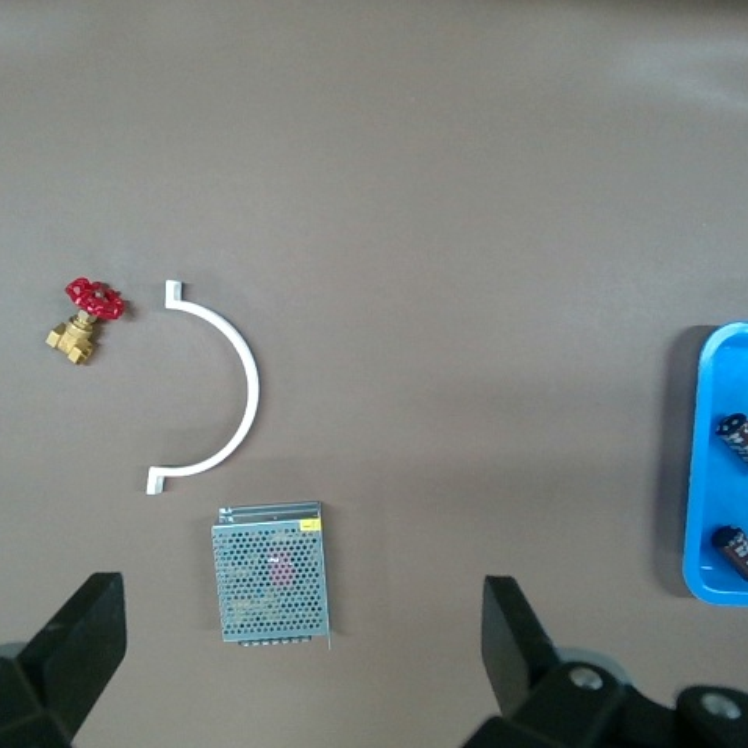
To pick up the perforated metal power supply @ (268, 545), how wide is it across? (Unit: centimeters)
9.8 centimeters

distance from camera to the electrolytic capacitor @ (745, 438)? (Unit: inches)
21.9 inches

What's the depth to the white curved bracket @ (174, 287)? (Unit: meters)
0.547 meters

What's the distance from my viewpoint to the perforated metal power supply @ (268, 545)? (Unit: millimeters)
546 millimeters

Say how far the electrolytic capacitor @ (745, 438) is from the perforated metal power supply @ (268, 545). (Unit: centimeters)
44.9 centimeters

